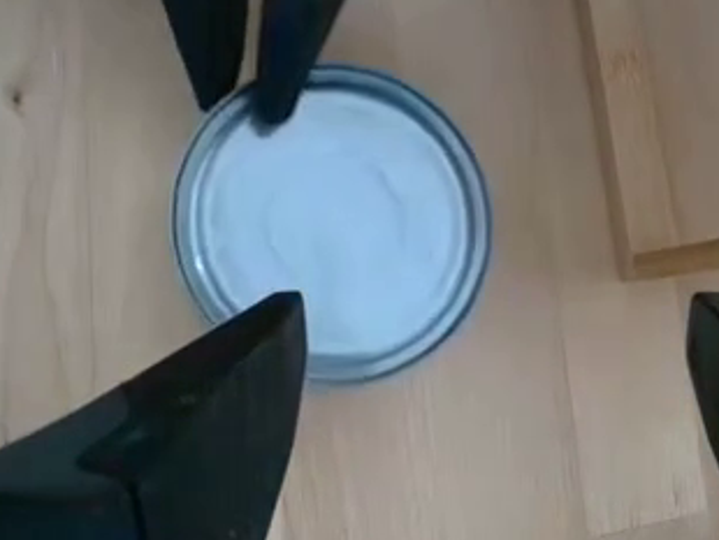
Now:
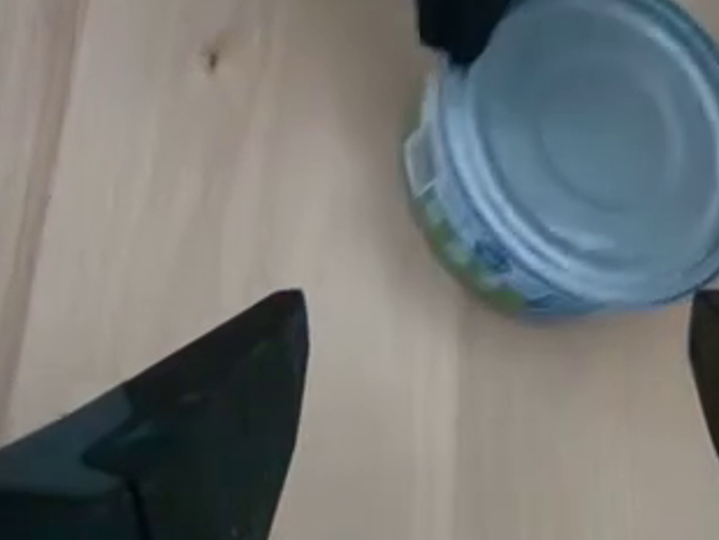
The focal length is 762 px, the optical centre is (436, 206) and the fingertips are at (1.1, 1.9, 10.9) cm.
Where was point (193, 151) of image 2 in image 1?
[12, 182]
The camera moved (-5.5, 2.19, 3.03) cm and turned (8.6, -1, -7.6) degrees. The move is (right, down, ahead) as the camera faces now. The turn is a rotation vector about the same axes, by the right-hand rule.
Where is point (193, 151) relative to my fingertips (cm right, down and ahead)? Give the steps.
Match in image 1: (12, 182)
Lens distortion: small
Corrected for the turn = (12, 182) rotated by (-8.6, 1, 7.6) degrees = (28, 241)
Disparity in x = 28 − 193 = -165 px
Pixels from centre = 28 − 436 = -408 px
Depth = (focal length × move right − pixels from centre × move ahead) / disparity = (762 × (-5.5) − (-408) × 3.03) / (-165) = (-4191 − (-1236.24)) / (-165) = -2954.76 / (-165) = 17.9 cm
Right of the camera = (x − centre x) × depth / focal length = (193 − 436) × 17.9 / 762 = -5.7 cm
Down from the camera = (y − centre y) × depth / focal length = (151 − 206) × 17.9 / 762 = -1.3 cm
From the fingertips = (right, down, depth) − fingertips = (-5.7, -1.3, 17.9) − (1.1, 1.9, 10.9) = (-6.8, -3.2, 7.0) cm
Between the fingers? no
